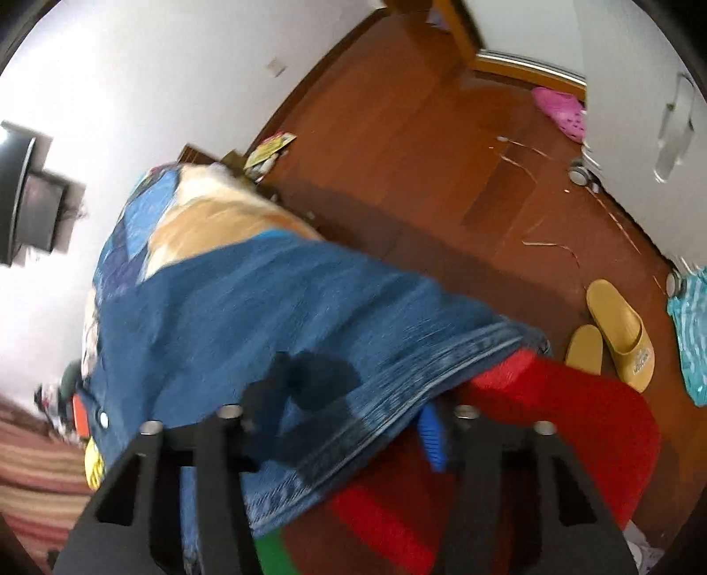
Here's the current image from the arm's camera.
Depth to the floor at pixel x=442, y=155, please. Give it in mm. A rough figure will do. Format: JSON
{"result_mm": 695}

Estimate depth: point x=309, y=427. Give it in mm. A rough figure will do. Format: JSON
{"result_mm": 89}

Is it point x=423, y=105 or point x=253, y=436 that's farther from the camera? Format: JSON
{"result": "point x=423, y=105"}

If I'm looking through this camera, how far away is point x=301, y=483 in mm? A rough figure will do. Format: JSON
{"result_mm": 76}

